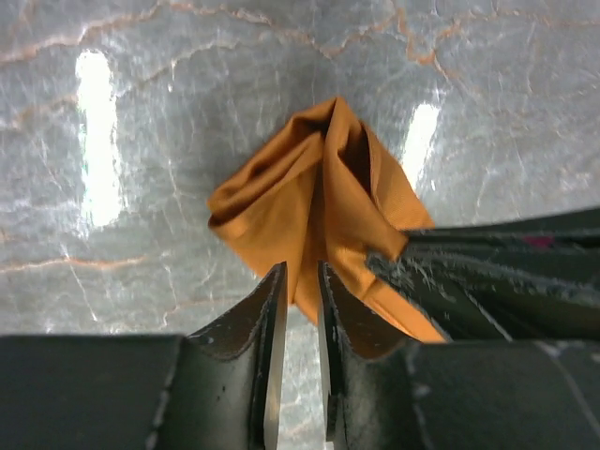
Input: What's the left-right separation from the fingertips to the cloth located at (332, 217)? (in centimeters) Number only. Count left as positive.
Output: -1.2
